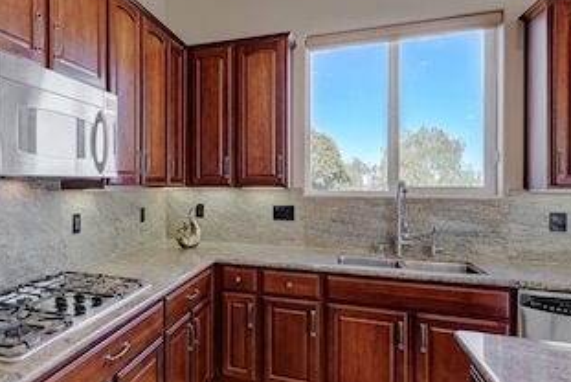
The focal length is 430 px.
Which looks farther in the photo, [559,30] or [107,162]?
[559,30]

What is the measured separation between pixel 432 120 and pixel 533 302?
1341 millimetres

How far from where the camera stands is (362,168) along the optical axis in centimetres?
347

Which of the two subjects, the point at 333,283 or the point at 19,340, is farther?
the point at 333,283

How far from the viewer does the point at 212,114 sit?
3166mm

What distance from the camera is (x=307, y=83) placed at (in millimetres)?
3451

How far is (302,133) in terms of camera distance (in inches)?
136

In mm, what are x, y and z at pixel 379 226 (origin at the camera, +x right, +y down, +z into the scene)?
(587, 253, 3364)

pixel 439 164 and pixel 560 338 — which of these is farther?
pixel 439 164

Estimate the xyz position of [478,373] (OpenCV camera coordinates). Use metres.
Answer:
(0.49, 0.51, 1.39)

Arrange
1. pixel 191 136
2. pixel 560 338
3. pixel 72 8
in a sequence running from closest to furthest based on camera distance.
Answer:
pixel 72 8 → pixel 560 338 → pixel 191 136

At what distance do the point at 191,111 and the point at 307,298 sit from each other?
5.12 ft

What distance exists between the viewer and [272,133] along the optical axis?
10.3 feet

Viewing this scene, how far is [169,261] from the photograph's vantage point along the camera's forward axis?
266cm

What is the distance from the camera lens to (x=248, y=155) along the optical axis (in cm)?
316

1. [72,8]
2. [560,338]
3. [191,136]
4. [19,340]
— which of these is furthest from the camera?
[191,136]

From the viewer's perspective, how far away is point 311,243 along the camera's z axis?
342 cm

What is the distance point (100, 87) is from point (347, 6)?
6.89ft

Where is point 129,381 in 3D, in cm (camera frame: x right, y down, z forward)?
(-64, 77, 164)

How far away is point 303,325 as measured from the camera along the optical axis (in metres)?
2.83

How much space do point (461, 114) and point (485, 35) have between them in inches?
20.9

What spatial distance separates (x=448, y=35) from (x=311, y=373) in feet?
8.04

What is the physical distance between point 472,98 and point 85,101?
8.68ft
